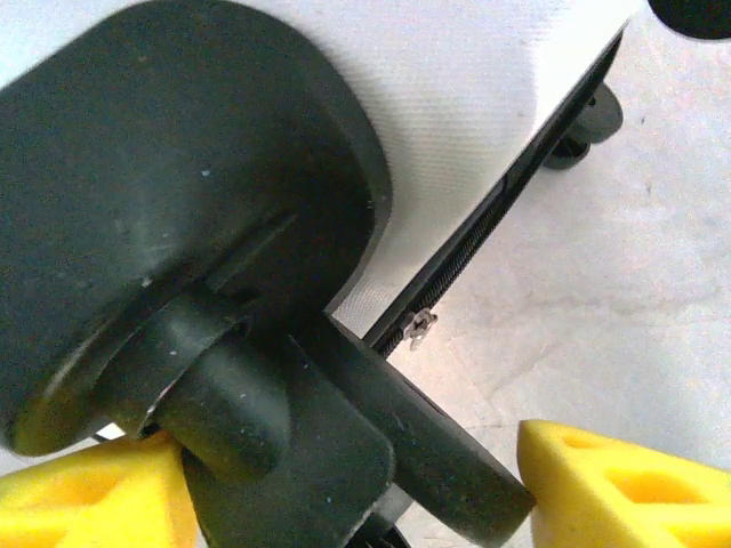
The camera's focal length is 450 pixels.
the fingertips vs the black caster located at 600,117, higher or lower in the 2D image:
lower
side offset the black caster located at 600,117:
right by 15.8 centimetres
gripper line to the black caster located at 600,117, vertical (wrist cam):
up by 3.8 centimetres
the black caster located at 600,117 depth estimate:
29.2 centimetres
